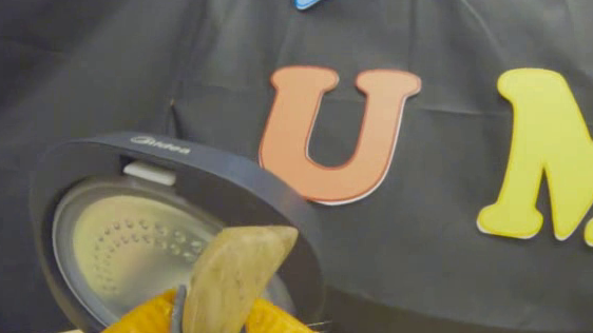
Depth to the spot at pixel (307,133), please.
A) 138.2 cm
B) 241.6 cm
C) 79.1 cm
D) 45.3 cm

C)

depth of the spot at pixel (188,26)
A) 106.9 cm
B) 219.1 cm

A)

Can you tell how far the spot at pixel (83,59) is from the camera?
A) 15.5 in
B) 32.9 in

B)

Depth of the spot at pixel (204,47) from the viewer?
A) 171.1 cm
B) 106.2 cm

B)

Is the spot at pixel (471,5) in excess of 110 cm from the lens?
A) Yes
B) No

B)

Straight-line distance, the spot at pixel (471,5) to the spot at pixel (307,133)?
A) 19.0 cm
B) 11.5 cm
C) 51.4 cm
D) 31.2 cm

C)

